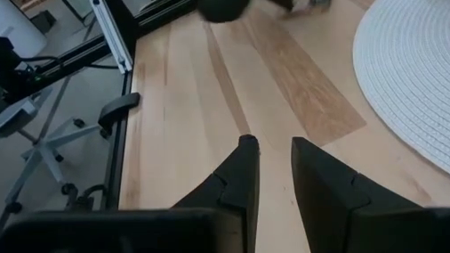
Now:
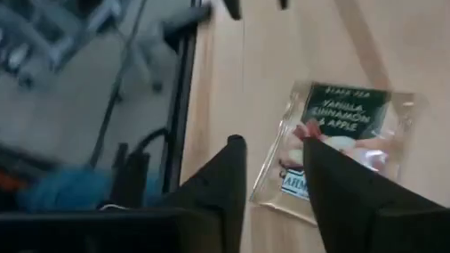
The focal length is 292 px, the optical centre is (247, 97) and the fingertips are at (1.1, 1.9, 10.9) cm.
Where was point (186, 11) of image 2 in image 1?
[119, 98]
